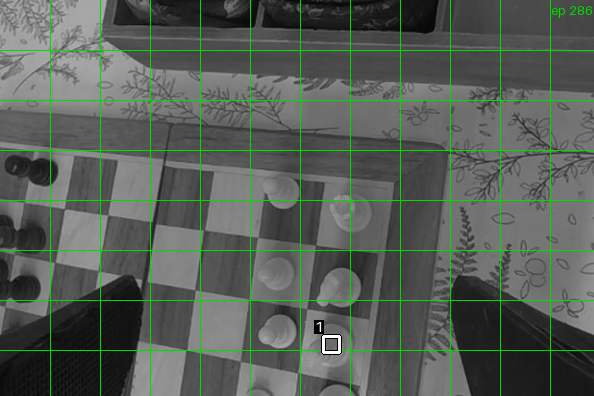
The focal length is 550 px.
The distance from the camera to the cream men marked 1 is 10 inches.
